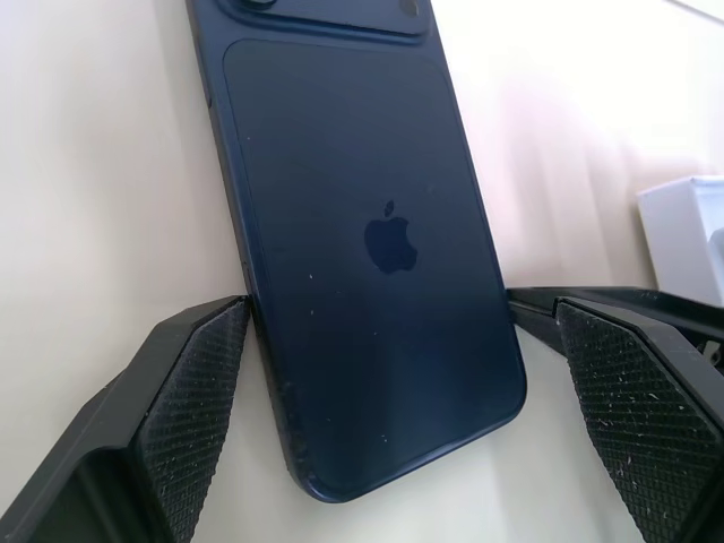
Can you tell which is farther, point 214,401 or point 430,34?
point 430,34

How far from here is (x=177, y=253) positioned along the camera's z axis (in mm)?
99

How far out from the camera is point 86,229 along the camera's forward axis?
91mm

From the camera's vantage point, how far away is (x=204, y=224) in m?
0.103

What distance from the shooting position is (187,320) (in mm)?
76

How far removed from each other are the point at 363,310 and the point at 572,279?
0.101 metres

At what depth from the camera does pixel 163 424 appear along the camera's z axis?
0.200 ft

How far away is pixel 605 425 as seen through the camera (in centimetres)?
8.1

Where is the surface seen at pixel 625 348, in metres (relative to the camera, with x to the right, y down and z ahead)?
(0.044, 0.013, 0.074)

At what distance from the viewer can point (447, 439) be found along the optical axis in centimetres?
11.2

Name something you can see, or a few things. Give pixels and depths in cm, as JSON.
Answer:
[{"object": "phone", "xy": [373, 243], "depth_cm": 10.8}]

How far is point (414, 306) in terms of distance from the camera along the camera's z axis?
0.109 m

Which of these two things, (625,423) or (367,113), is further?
(367,113)

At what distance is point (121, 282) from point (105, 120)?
1.40 inches

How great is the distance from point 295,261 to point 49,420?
56 millimetres

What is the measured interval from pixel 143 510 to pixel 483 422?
87 mm

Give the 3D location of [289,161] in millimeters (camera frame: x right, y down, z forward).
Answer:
(-16, -25, 99)
